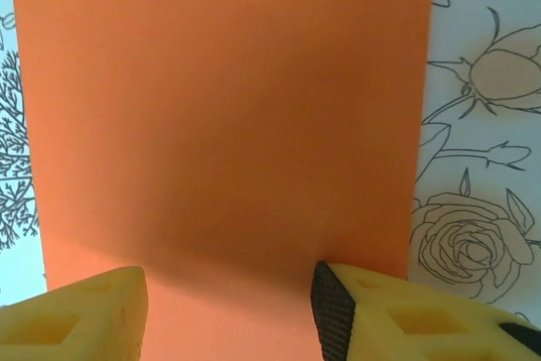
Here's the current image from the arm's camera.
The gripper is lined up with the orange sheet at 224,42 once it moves 0.2 cm left and 5.3 cm up.
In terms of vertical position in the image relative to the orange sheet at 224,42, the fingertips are further down.
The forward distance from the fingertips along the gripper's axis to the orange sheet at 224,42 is 1.8 cm.
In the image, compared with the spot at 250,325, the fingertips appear higher.
